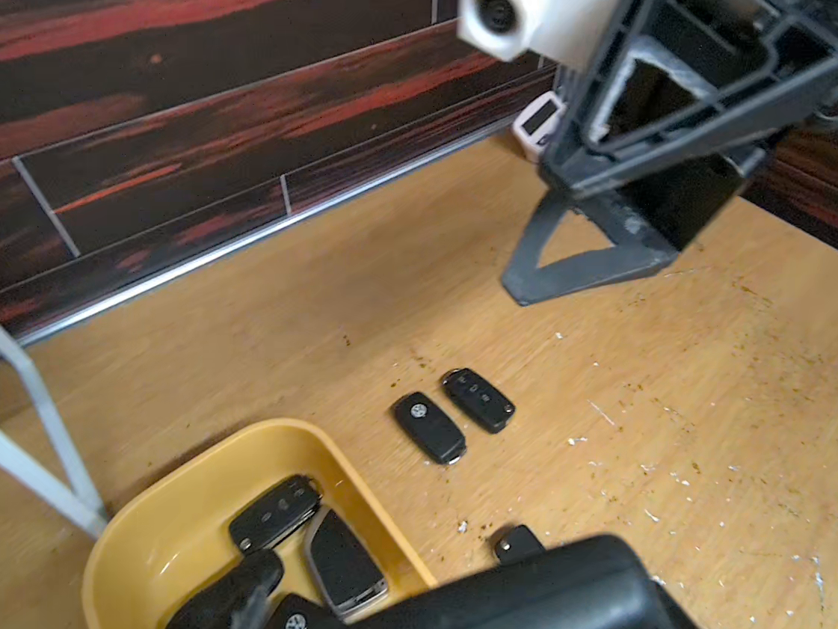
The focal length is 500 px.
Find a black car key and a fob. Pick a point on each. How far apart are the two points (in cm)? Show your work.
Black car key: pixel (420, 416), depth: about 42.4 cm
Fob: pixel (285, 507), depth: about 37.2 cm
Offset across the image: about 11.2 cm
Depth offset = 42.4 - 37.2 = 5.2 cm
Distance = sqrt(offset across the image^2 + depth offset^2) = sqrt(11.2^2 + 5.2^2) = 12.3 cm
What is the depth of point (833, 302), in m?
0.547
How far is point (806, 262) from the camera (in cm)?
58.8
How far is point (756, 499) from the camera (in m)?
0.402
